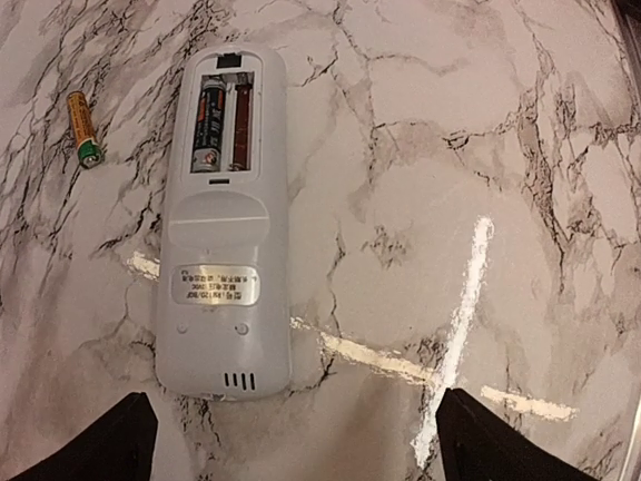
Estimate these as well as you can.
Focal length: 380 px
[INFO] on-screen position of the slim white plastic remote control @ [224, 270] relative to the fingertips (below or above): above
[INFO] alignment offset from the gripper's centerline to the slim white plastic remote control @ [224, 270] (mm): 22 to the left; 27 up
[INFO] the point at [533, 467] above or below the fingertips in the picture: below
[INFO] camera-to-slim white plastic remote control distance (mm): 113
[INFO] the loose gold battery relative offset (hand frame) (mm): 95 to the left; 65 up; 87 forward
